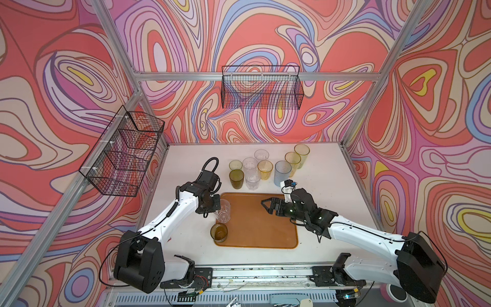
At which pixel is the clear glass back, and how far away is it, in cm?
(260, 154), 112.5 cm
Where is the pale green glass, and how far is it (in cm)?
(234, 164), 103.8 cm
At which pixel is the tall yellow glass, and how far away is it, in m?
(293, 158), 1.043 m
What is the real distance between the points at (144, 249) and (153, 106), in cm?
86.2
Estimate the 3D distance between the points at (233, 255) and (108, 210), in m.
0.55
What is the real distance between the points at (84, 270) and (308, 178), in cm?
103.4
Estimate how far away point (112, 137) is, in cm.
72.7
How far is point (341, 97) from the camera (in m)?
1.03
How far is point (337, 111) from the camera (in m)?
1.10
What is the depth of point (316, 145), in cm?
126.5
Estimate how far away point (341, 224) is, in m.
0.56
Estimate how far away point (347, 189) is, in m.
1.02
